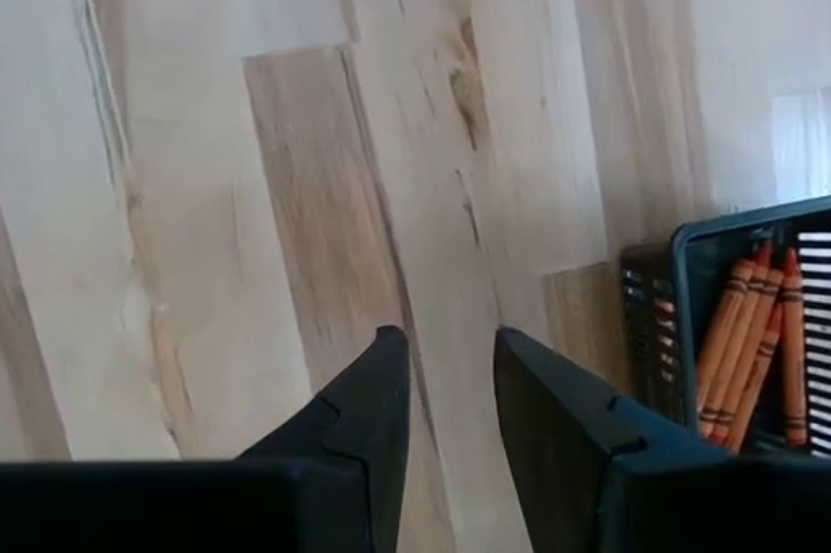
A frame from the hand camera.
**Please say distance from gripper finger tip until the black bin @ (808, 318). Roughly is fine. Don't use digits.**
twenty-one centimetres

